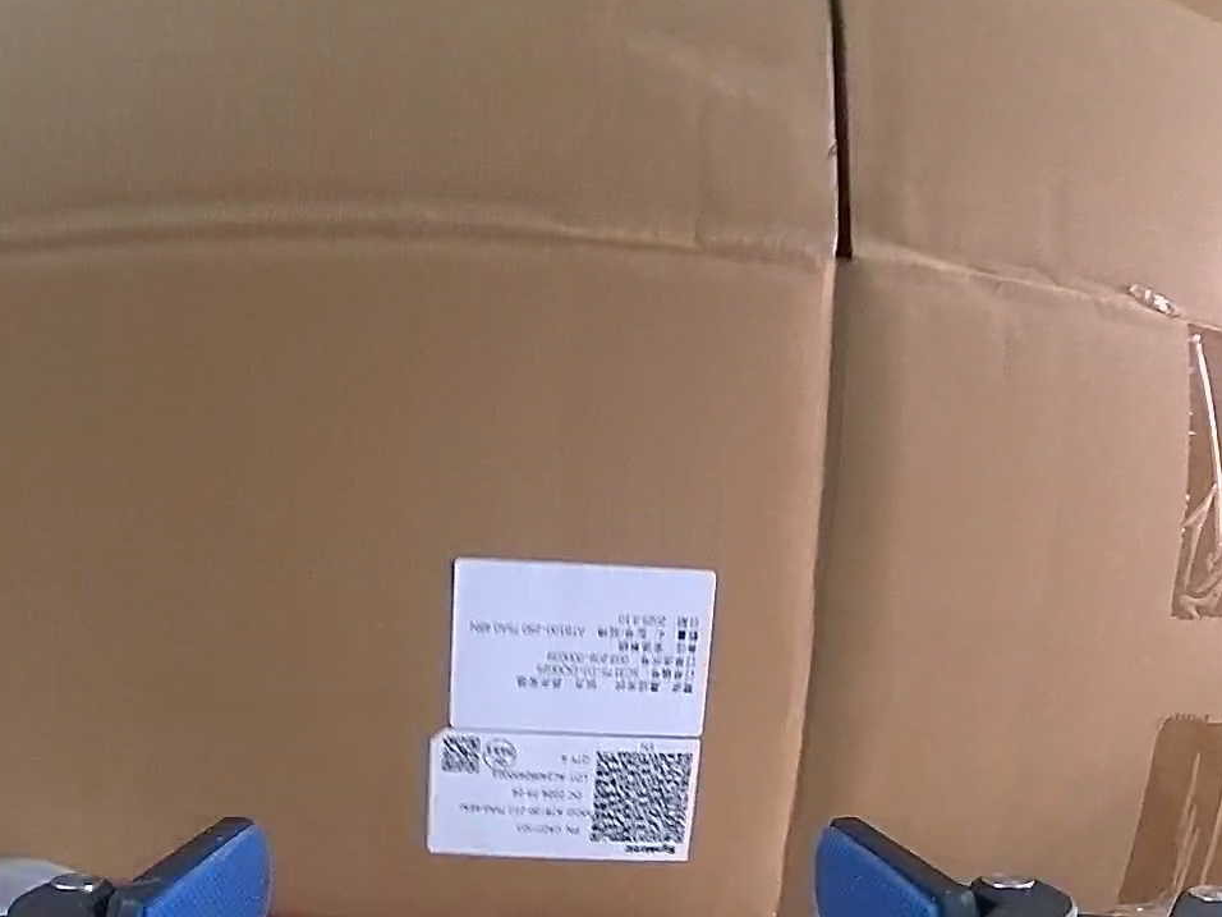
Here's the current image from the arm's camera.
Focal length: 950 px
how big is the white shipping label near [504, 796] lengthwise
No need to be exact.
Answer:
7 cm
